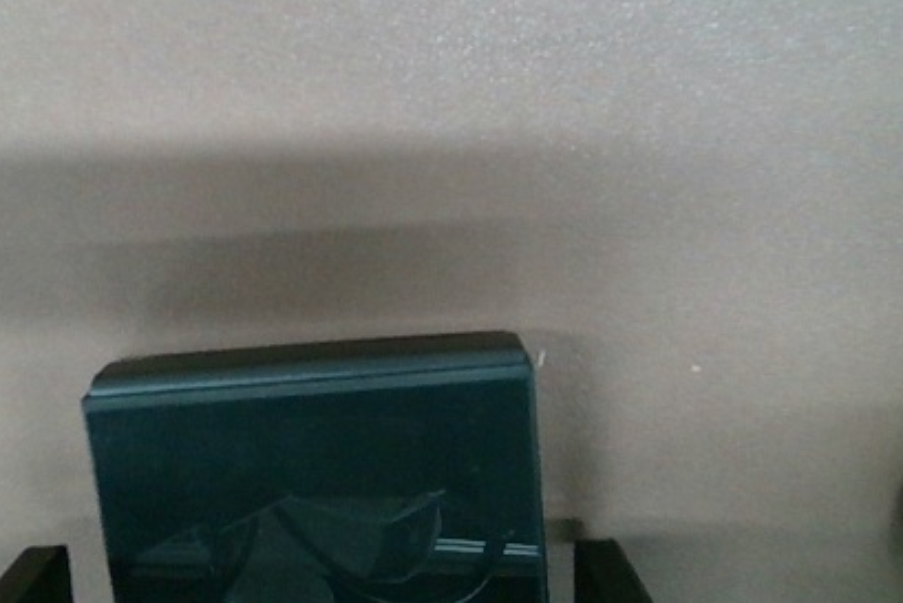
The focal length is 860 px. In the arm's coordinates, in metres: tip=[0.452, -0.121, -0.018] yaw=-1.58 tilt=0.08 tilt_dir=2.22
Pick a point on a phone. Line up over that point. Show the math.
Phone: at (321, 489)
Going straight down, the gripper lands at: (323, 559)
Error right in the image: about 0.003 m
Error up in the image: about 0.027 m
Image right, in the arm's axes = (cos(yaw), sin(yaw)) = (cos(-1.58), sin(-1.58)) = (-0.009, -1.000)
Image up, in the arm's axes = (-sin(yaw), cos(yaw)) = (1.000, -0.009)
Move = error right * image right + error up * image up = 0.003 * (-0.009, -1.000) + 0.027 * (1.000, -0.009) = (0.027, -0.003) m
Goal = tip + move = (0.452, -0.121) + (0.027, -0.003) = (0.479, -0.124) m
Distance to move = sqrt(0.027^2 + (-0.003)^2) = 0.027 m
Lined up to begin with (within 0.02 m)? 0.027 >= 0.02, so no
